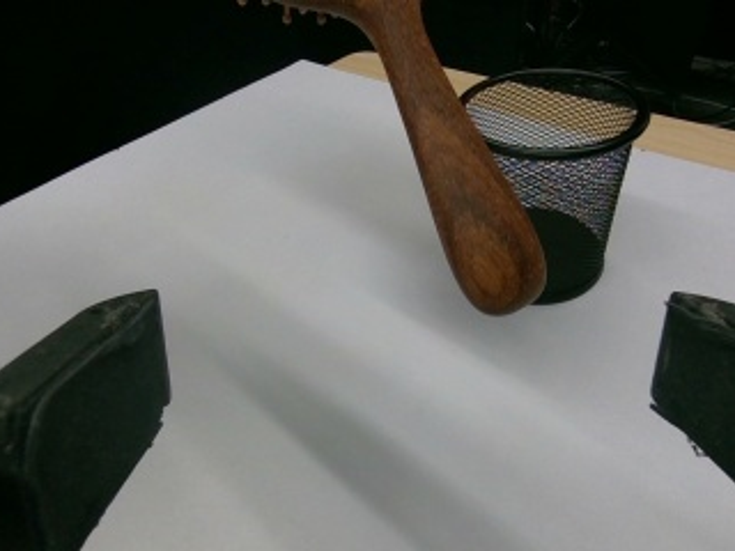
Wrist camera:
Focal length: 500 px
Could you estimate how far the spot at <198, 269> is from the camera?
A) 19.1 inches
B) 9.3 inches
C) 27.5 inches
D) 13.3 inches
D
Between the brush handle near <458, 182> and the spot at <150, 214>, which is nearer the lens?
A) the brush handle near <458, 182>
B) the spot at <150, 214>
A
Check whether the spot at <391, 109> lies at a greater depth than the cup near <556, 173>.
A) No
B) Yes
B
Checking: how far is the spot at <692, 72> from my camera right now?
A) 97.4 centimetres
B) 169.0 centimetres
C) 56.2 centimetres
B
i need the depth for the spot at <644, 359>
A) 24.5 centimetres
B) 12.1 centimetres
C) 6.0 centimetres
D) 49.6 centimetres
A
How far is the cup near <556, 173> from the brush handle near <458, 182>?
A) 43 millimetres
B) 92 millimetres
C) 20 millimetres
B
